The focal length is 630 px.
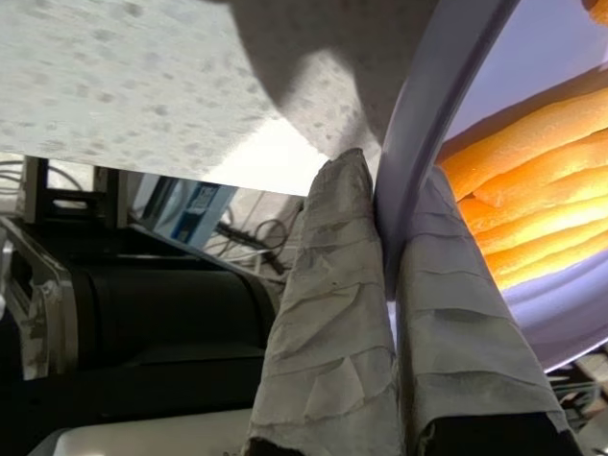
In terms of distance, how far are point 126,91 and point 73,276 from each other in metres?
0.335

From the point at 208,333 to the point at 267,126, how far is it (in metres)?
0.304

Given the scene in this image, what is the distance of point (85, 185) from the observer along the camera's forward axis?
0.802m

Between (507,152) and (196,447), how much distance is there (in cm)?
27.9

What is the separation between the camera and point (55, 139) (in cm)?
15.2

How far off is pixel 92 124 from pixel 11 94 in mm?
19

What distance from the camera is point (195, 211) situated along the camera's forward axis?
3.145 ft

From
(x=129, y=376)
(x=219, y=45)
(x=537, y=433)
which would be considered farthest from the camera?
(x=129, y=376)

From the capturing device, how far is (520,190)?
0.526ft

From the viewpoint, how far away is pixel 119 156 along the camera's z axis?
0.163m

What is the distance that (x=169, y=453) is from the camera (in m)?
0.355

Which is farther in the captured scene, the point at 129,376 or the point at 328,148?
the point at 129,376

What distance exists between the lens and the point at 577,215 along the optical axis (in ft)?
0.569

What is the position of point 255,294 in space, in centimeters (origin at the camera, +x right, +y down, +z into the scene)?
(-3.7, 5.2, 50.0)

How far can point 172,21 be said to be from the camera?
0.140 meters

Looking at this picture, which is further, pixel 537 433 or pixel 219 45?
pixel 219 45

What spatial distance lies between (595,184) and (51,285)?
37.6 centimetres

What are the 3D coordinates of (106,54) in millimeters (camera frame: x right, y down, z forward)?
(-44, -39, 141)

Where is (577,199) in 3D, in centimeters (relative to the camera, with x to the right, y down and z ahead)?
(7.5, -0.8, 17.0)

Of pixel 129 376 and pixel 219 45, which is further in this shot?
pixel 129 376

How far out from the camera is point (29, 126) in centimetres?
14.7

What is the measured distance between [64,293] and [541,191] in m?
0.357

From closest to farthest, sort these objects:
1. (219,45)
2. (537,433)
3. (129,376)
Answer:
1. (537,433)
2. (219,45)
3. (129,376)
